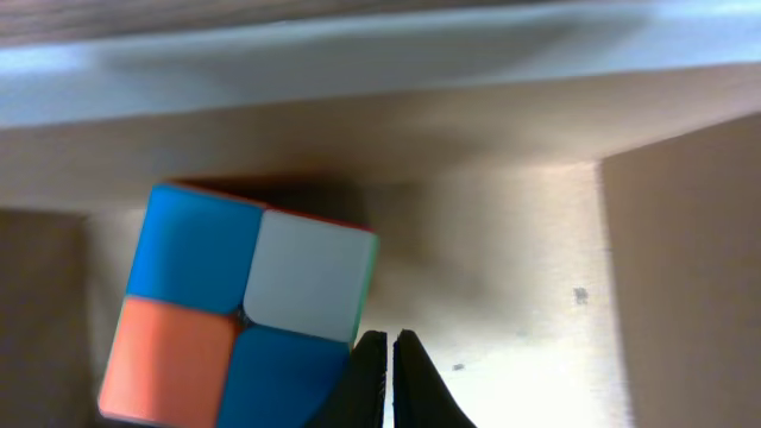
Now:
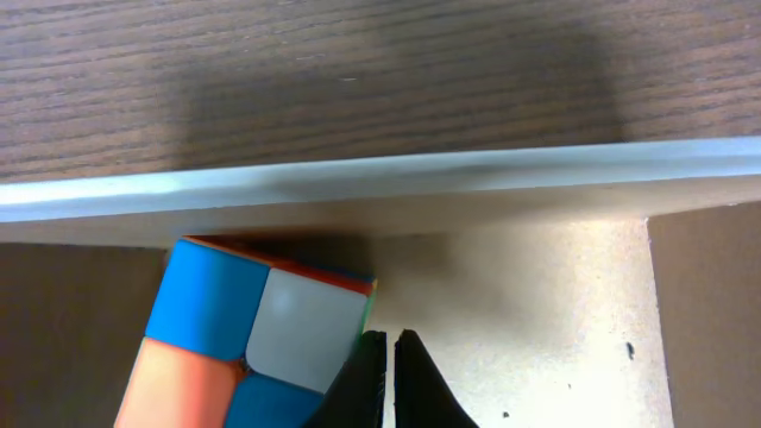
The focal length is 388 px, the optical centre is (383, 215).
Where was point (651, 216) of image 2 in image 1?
[600, 159]
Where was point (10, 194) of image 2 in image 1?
out of view
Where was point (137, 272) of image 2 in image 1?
[46, 240]
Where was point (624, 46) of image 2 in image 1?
out of view
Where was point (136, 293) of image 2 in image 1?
[46, 262]
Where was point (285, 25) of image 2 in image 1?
out of view
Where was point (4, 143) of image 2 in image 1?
out of view
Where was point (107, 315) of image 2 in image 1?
[6, 287]
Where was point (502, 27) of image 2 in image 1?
out of view
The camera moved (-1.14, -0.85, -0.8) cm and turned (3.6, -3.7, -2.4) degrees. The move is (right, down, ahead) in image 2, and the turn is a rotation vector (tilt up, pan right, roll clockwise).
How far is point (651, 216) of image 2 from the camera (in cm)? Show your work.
Same point in image 1: (600, 159)
Lens distortion: small
Corrected for the turn = (600, 159) rotated by (-3.6, 3.7, 2.4) degrees = (634, 192)
Shift in y = 192 - 216 = -24 px
Pixels from centre = 192 - 215 = -23 px
Depth = (focal length · move down - pixels from centre · move ahead) / shift = (388 · (-0.85) - (-23) · (-0.8)) / (-24) = (-329.8 - 18.4) / (-24) = -348.2 / (-24) = 14.5 cm
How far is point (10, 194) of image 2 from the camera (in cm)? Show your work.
Same point in image 1: out of view, so can't triangulate
Depth by eye ≈ 5.0 cm
